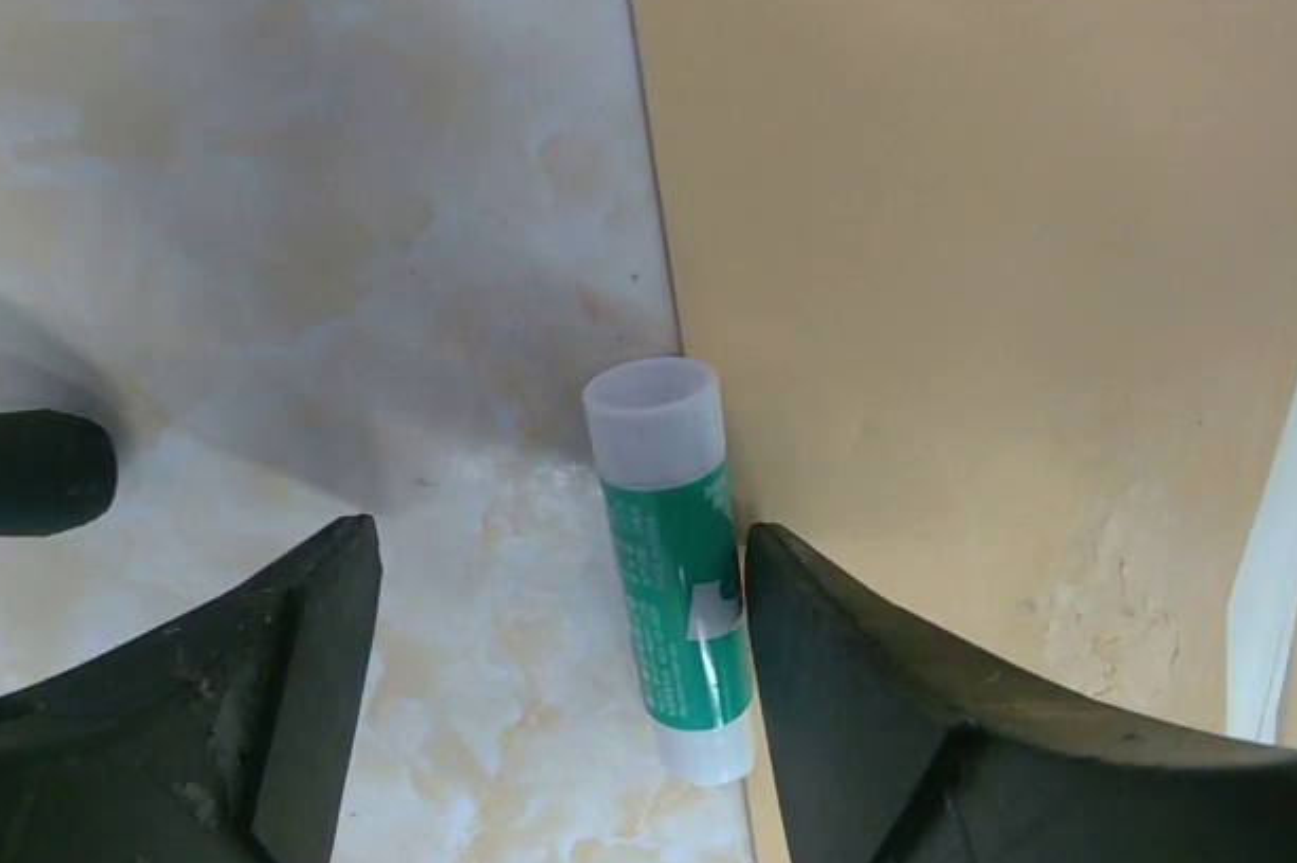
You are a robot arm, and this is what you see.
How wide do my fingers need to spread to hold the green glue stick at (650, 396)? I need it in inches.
0.7 inches.
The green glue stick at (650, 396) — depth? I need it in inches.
5.2 inches.
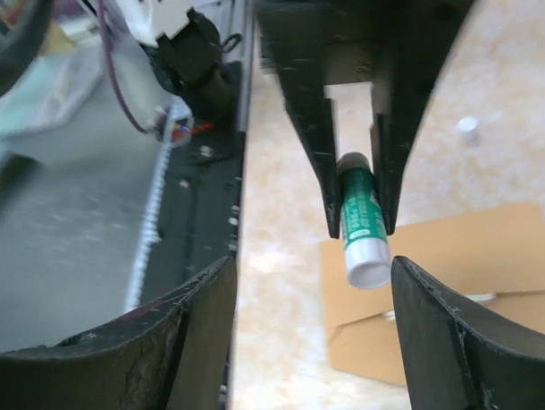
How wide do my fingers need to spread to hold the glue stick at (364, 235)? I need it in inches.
0.7 inches.
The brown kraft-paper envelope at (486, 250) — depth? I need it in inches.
14.3 inches.
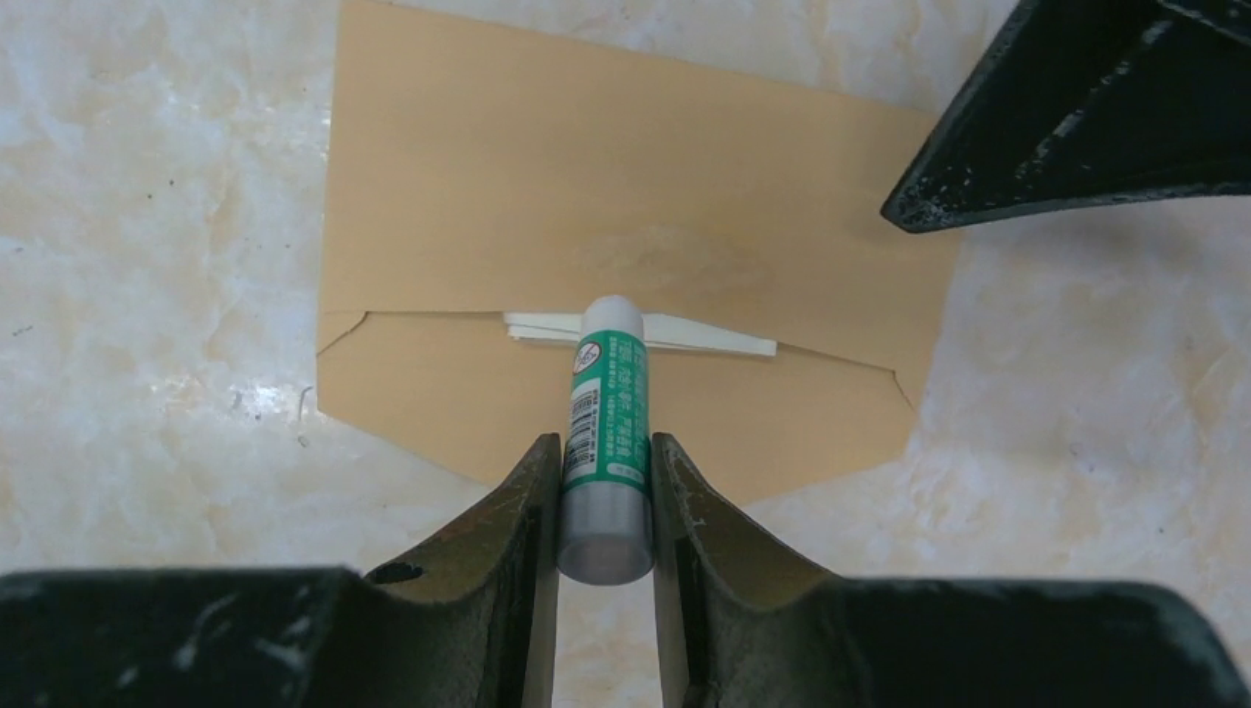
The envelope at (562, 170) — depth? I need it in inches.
8.2 inches.
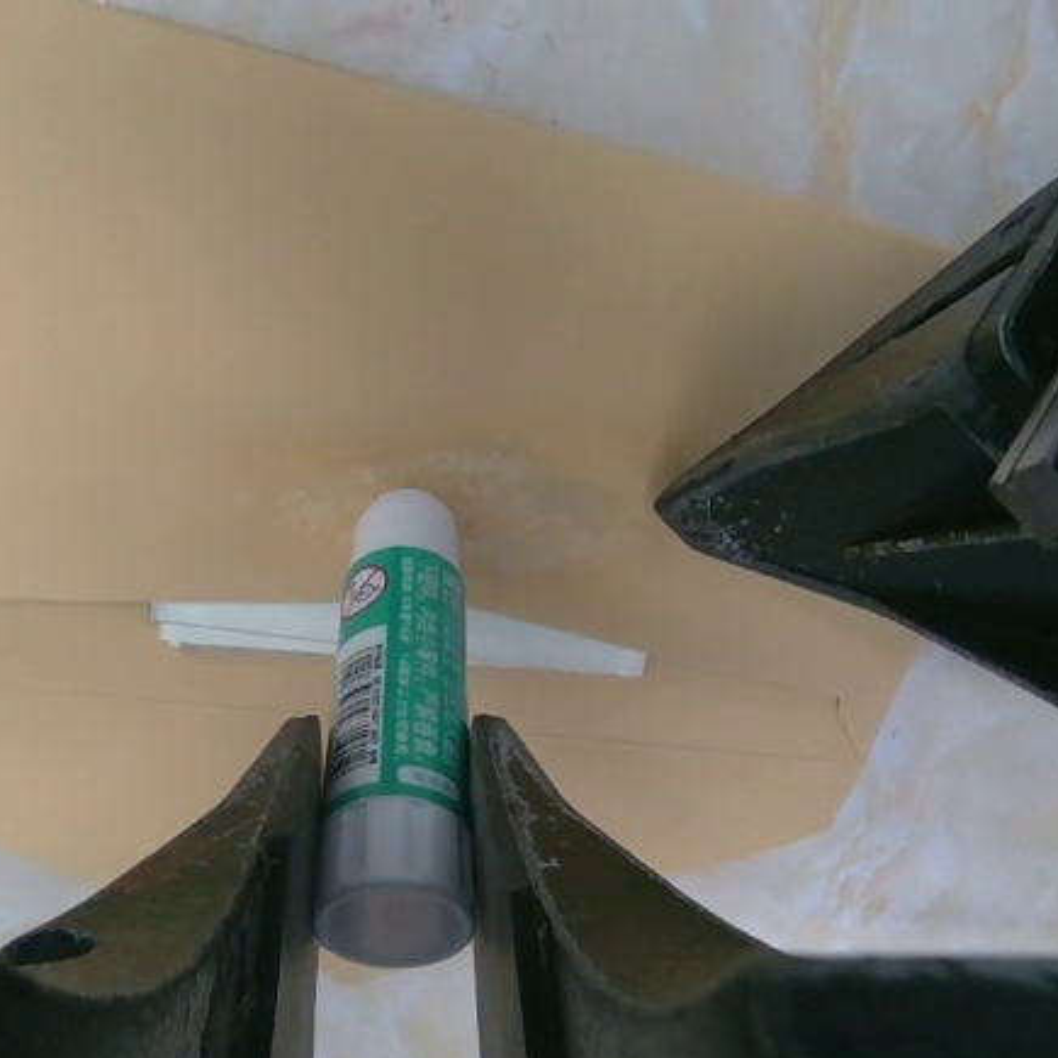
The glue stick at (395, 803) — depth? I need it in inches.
5.0 inches.
